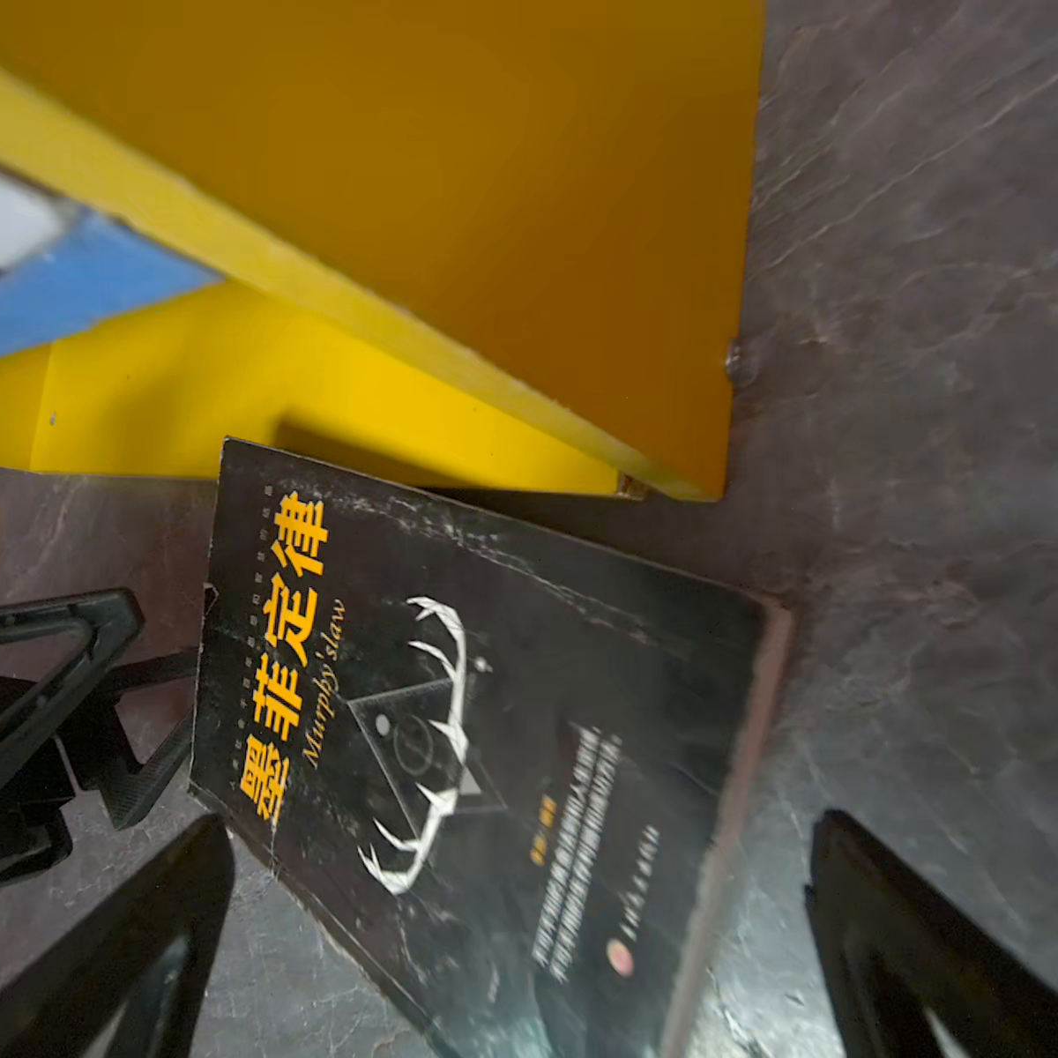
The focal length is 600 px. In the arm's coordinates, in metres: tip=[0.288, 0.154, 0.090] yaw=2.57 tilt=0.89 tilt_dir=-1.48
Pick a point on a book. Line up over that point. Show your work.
Book: at (480, 715)
Going straight down, the gripper lands at: (658, 783)
Error right in the image: about -0.050 m
Error up in the image: about 0.012 m
Image right, in the arm's axes = (cos(yaw), sin(yaw)) = (cos(2.57), sin(2.57)) = (-0.841, 0.541)
Image up, in the arm's axes = (-sin(yaw), cos(yaw)) = (-0.541, -0.841)
Move = error right * image right + error up * image up = -0.050 * (-0.841, 0.541) + 0.012 * (-0.541, -0.841) = (0.036, -0.037) m
New position = tip + move = (0.288, 0.154) + (0.036, -0.037) = (0.324, 0.117) m
Distance to move = sqrt(0.036^2 + (-0.037)^2) = 0.052 m
Lined up already (within 0.02 m)? 0.052 >= 0.02, so no
